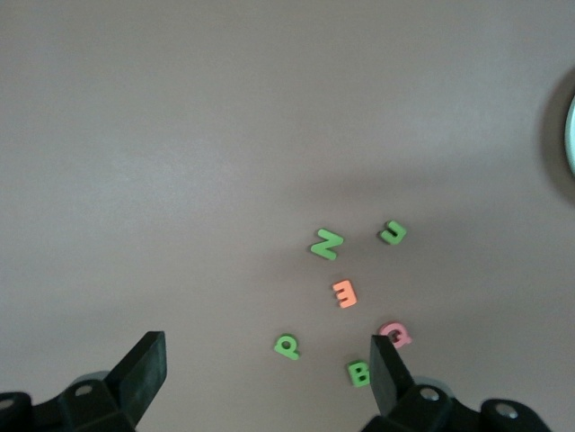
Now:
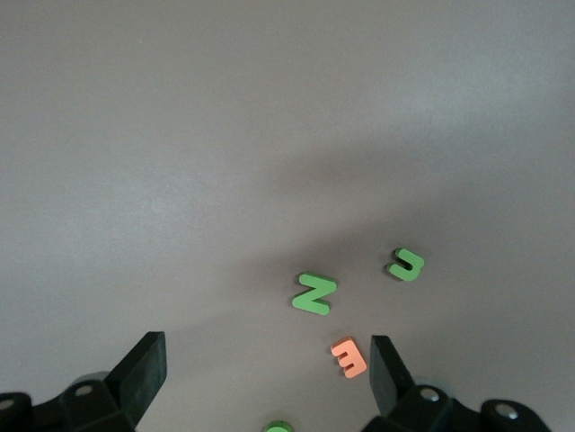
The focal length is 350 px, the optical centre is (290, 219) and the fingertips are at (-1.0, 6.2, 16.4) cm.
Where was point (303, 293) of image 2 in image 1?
[319, 243]
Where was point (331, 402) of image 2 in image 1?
[327, 324]
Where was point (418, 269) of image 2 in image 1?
[401, 236]
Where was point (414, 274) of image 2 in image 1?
[398, 239]
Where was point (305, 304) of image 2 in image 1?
[320, 251]
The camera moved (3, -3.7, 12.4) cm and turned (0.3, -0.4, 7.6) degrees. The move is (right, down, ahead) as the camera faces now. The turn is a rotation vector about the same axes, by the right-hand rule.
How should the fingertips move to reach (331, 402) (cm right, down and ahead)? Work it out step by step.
In image 1: (327, 324)
Lens distortion: small
With the camera's turn undone = (327, 324) rotated by (-0.3, 0.4, -7.6) degrees = (343, 320)
Shift in y = 320 − 402 = -82 px
Pixels from centre = 320 − 219 = 101 px
Depth = (focal length × move down − pixels from centre × move ahead) / shift = (350 × (-3.7) − 101 × 12.4) / (-82) = (-1295 − 1252.4) / (-82) = -2547.4 / (-82) = 31.1 cm
Right of the camera ≈ 3.7 cm
Down from the camera ≈ 16.4 cm
Offset = (right, down, depth) − fingertips = (3.7, 16.4, 31.1) − (-1.0, 6.2, 16.4) = (4.7, 10.2, 14.7) cm
Between the fingers? no
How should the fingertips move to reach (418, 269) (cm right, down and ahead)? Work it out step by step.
In image 1: (401, 236)
Lens distortion: small
With the camera's turn undone = (401, 236) rotated by (-0.3, 0.4, -7.6) degrees = (405, 223)
Shift in y = 223 − 269 = -46 px
Pixels from centre = 223 − 219 = 4 px
Depth = (focal length × move down − pixels from centre × move ahead) / shift = (350 × (-3.7) − 4 × 12.4) / (-46) = (-1295 − 49.6) / (-46) = -1344.6 / (-46) = 29.2 cm
Right of the camera = (x − centre x) × depth / focal length = (418 − 290) × 29.2 / 350 = 10.7 cm
Down from the camera = (y − centre y) × depth / focal length = (269 − 219) × 29.2 / 350 = 4.2 cm
Offset = (right, down, depth) − fingertips = (10.7, 4.2, 29.2) − (-1.0, 6.2, 16.4) = (11.7, -2.0, 12.8) cm
Between the fingers? no
